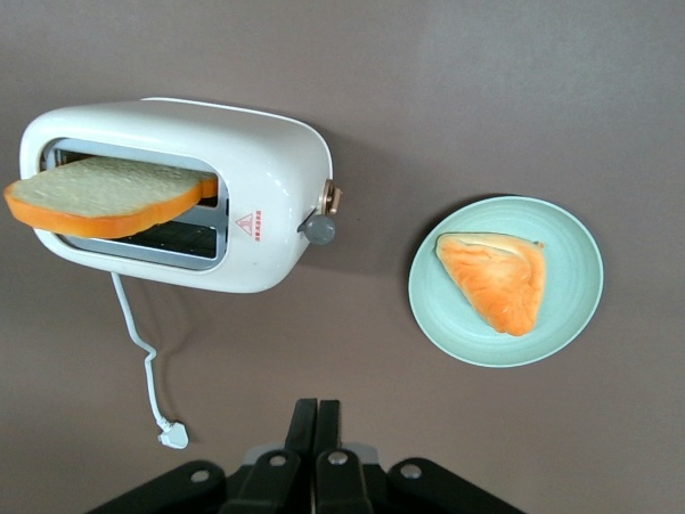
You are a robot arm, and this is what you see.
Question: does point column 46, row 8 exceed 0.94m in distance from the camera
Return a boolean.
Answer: False

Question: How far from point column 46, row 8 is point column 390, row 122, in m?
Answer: 0.367m

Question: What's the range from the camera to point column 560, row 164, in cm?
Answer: 43.0cm

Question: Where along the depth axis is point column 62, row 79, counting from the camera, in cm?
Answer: 47.2cm

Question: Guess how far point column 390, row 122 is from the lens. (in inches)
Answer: 17.3in

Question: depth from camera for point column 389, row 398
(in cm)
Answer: 56.0cm

